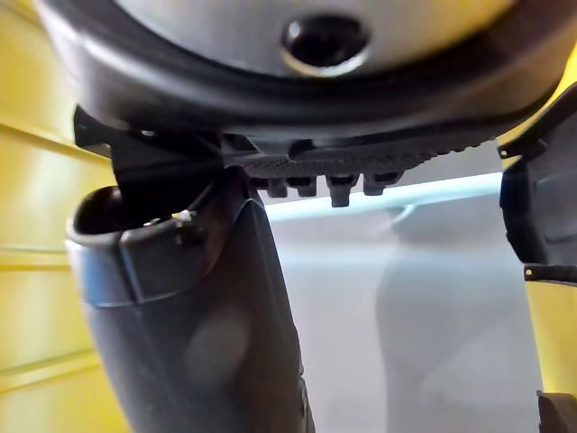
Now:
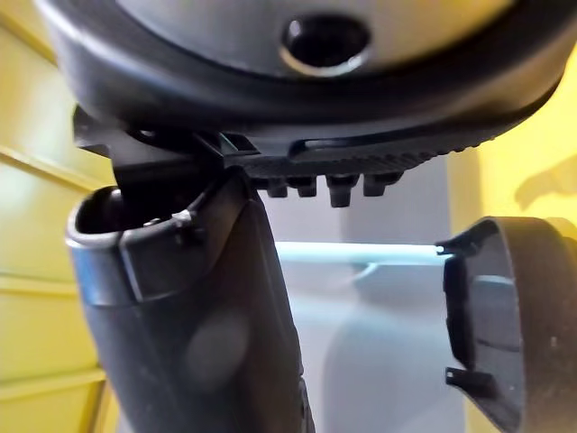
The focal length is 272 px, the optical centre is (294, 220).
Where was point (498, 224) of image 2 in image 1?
out of view
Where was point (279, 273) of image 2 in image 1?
on the gripper
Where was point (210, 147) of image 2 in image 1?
on the gripper
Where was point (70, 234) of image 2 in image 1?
on the gripper
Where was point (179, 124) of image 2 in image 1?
on the gripper
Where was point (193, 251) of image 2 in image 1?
on the gripper
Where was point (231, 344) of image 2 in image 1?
on the gripper
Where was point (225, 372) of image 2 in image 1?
on the gripper
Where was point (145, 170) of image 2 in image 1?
on the gripper
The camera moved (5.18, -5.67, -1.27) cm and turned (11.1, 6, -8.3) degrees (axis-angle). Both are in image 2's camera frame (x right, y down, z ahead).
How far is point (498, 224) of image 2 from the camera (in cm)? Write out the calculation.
Match in image 1: out of view, so can't triangulate
Estimated depth ≈ 9.2 cm
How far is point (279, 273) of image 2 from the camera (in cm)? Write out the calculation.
Match in image 1: it moves with the camera, so can't triangulate
Estimated depth ≈ 8.5 cm
